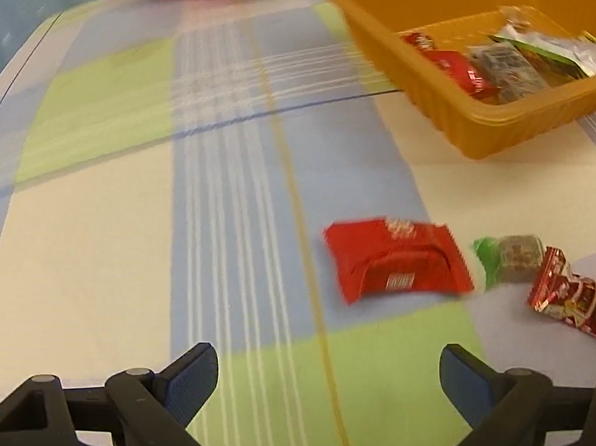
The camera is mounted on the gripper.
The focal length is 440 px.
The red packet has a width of 3.5cm.
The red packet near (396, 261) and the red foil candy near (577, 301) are 9.2cm apart.
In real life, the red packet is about 6.6cm long.
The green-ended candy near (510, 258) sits 20.5cm from the camera.
